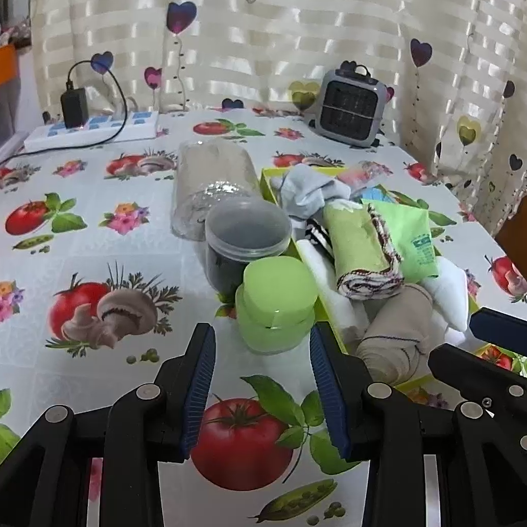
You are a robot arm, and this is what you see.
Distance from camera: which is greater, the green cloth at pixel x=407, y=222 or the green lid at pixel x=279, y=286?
The green cloth is further.
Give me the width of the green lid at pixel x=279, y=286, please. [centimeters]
Approximately 5 cm.
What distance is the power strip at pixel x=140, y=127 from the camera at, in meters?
About 0.47 m.
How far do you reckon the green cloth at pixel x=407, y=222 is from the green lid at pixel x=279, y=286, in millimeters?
Close to 179 mm.
